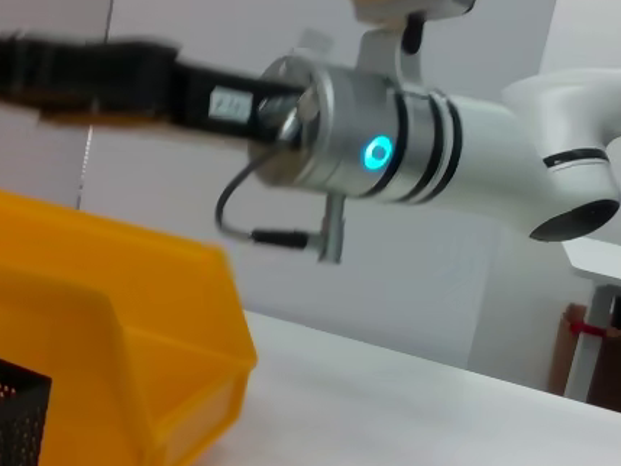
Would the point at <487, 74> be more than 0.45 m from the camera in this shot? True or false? true
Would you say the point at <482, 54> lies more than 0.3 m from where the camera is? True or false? true
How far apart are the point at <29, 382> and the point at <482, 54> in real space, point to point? That's roughly 0.562 m.
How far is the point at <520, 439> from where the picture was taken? I'd say 0.661 m.
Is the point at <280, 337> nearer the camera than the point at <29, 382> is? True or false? false
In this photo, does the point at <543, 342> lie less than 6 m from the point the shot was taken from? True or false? true
